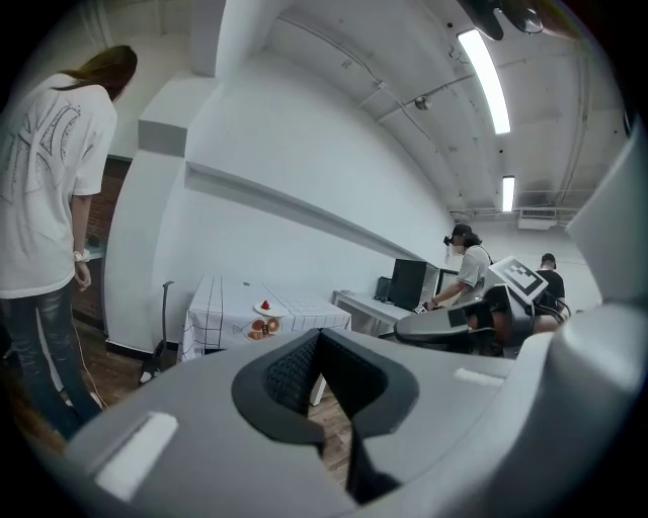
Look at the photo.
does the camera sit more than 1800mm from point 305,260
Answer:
No
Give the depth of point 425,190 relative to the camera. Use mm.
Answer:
2571mm
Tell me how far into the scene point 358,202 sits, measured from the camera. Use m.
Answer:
1.532m
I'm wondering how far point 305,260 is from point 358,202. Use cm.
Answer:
82.3cm
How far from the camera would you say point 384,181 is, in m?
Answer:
1.775m
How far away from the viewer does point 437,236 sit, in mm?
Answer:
3028mm
